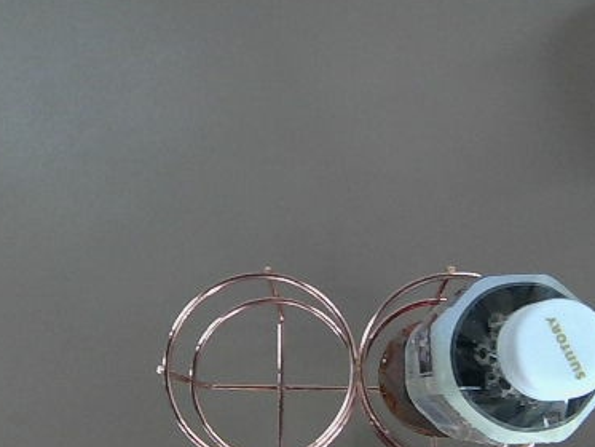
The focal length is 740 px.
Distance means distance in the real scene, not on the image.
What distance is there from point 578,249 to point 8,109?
435mm

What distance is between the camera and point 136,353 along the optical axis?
0.524m

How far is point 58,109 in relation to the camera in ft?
1.896

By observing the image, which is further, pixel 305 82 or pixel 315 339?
pixel 305 82

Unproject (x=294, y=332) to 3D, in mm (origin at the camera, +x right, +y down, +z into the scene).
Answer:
(-2, 76, 514)

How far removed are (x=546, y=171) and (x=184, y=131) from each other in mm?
261

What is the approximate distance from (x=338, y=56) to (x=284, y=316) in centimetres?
19.6

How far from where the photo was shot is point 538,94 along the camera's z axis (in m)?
0.534

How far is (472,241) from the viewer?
1.686 feet

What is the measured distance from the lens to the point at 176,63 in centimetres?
57.5

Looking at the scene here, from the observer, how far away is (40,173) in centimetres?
56.7

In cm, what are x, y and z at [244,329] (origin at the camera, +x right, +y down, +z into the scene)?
(-3.7, 7.5, 51.9)

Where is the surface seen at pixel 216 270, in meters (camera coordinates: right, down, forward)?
(-0.059, 0.034, 0.532)

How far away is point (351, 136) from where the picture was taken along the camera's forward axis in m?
0.544

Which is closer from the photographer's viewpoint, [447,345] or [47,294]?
[447,345]

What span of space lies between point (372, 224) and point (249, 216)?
88mm

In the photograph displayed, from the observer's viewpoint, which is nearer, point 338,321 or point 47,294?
point 338,321

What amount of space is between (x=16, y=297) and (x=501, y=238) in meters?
0.353

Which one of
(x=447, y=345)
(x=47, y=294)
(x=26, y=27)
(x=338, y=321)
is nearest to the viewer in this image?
(x=447, y=345)

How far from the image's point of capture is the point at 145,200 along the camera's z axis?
551mm

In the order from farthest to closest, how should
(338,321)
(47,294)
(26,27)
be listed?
1. (26,27)
2. (47,294)
3. (338,321)

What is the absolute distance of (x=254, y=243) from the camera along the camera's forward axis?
533 mm

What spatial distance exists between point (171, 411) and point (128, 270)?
10.8 cm
